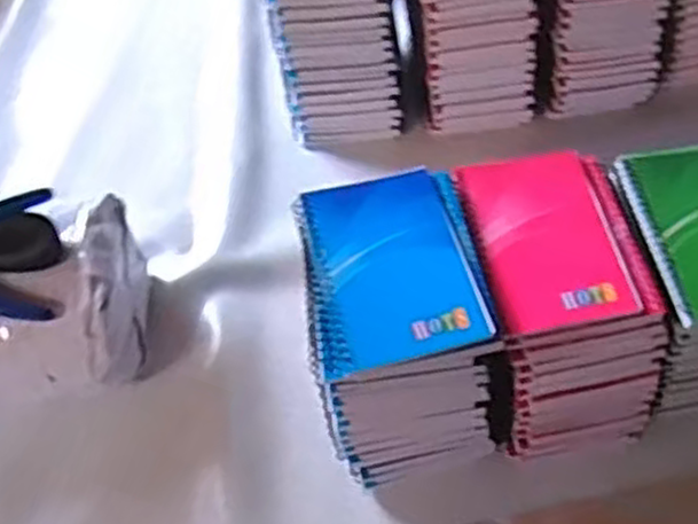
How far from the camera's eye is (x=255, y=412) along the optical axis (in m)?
0.585

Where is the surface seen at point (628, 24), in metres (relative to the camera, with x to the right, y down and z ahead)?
(0.229, -0.194, 0.671)

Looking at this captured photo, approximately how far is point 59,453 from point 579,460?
1.117 ft

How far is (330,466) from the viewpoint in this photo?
55.0 centimetres

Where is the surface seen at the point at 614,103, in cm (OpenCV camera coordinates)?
(23.6, -14.0, 72.7)

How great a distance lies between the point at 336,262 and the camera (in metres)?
0.476

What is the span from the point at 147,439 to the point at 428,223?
0.247 meters

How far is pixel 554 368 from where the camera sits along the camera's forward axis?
1.570 feet

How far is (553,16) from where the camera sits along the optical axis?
26.09 inches

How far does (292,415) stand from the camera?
1.907 ft

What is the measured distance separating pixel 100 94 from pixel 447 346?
0.492 meters

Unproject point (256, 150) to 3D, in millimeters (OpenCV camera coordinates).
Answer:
(-79, -95, 731)

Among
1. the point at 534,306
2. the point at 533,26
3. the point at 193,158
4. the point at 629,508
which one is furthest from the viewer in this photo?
the point at 193,158

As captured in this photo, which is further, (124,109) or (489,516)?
(124,109)

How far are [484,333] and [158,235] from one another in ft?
1.061

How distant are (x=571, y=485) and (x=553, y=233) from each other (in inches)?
6.53

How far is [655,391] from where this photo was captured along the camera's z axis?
50.8cm

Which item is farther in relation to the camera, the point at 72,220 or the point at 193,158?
the point at 193,158

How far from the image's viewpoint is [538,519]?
0.515 metres

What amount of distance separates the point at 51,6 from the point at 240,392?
1.619ft

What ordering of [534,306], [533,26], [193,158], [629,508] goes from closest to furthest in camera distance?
1. [534,306]
2. [629,508]
3. [533,26]
4. [193,158]

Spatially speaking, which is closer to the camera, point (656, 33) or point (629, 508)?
point (629, 508)

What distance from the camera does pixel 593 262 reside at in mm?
475
